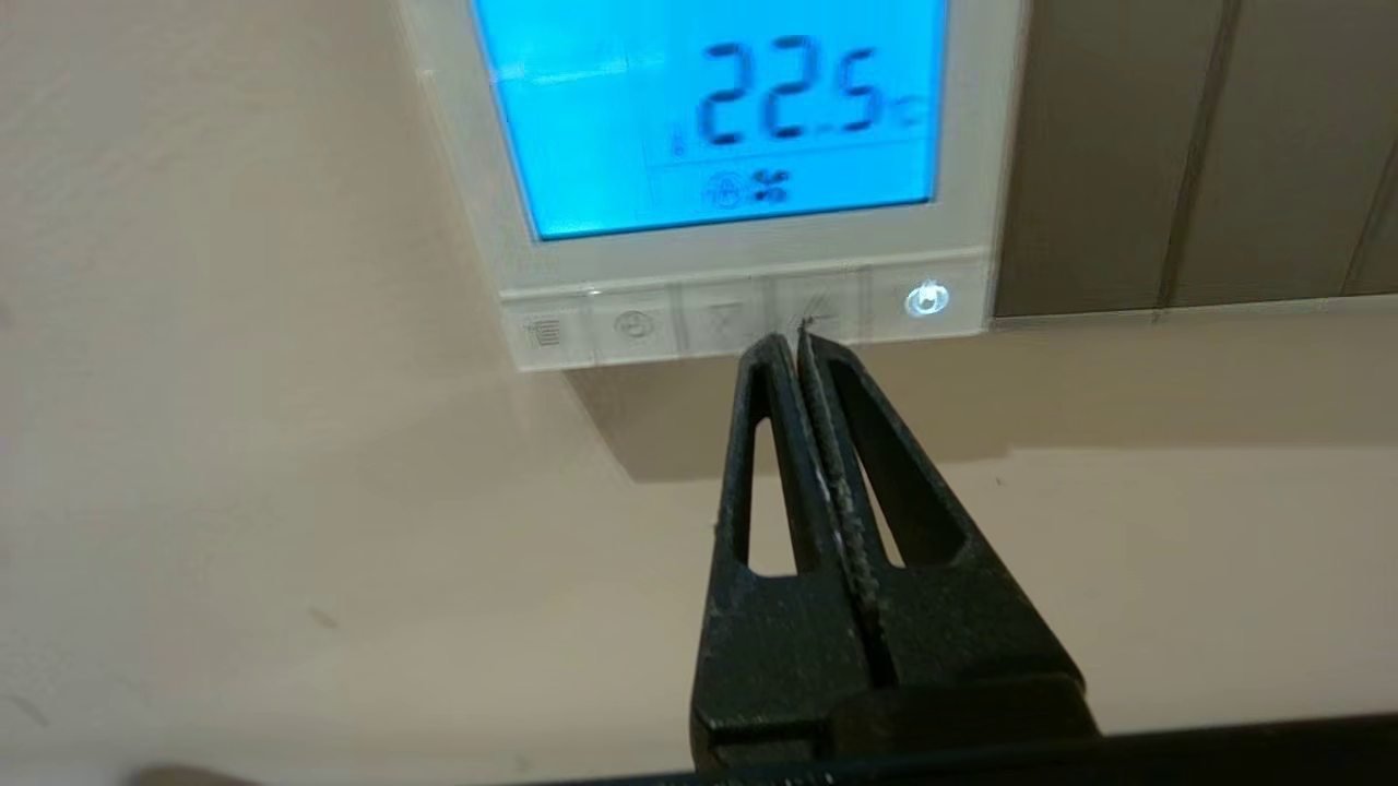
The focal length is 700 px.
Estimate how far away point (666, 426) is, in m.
0.17
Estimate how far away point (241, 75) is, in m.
0.13
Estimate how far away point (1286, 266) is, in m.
0.12
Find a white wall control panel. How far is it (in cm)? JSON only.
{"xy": [983, 141], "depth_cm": 10.8}
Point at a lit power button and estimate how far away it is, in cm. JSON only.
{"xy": [927, 300], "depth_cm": 12.3}
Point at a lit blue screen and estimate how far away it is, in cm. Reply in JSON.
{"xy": [710, 108], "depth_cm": 10.7}
